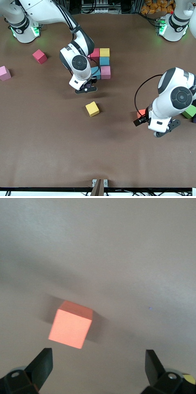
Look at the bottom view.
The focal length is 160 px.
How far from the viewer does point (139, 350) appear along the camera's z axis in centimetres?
35.5

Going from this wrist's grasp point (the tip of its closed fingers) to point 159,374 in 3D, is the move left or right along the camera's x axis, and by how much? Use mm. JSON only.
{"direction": "right", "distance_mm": 43}

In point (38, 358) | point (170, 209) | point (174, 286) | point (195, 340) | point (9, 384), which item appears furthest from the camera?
point (195, 340)

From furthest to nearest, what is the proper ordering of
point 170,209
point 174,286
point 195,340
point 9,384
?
point 195,340
point 174,286
point 170,209
point 9,384

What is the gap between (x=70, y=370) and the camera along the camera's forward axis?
1.212ft

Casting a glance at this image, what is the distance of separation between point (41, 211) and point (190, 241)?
0.950 ft

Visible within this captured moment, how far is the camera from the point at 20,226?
0.30m

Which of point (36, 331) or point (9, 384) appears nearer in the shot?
point (9, 384)

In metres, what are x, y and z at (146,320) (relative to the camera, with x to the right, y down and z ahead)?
(0.106, 0.055, 0.339)

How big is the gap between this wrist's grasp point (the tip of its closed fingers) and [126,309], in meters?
0.18

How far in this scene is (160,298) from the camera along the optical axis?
32.7 cm

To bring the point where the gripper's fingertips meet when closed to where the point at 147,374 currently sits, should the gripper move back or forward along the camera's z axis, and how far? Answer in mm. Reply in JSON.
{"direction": "back", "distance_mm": 26}

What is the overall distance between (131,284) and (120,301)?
0.04m

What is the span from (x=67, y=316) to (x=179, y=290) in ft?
0.77

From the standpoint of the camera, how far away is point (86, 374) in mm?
371

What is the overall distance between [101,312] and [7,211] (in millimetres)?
256

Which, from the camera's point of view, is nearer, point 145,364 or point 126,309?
point 145,364

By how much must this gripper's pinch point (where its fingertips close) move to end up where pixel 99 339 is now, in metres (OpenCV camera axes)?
(0.002, 0.033, 0.187)

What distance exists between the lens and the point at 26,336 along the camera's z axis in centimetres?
35.2

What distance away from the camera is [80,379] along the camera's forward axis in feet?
1.23

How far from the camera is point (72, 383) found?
0.38m

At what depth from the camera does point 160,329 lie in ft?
1.12

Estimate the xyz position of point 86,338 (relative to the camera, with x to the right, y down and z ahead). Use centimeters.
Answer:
(-2.5, 9.3, 35.1)

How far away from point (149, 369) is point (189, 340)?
27.7 centimetres

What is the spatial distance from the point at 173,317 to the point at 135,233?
196 millimetres

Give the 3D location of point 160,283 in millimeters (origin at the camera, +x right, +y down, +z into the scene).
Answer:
(131, -26, 320)

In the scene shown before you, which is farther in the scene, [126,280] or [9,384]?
[126,280]
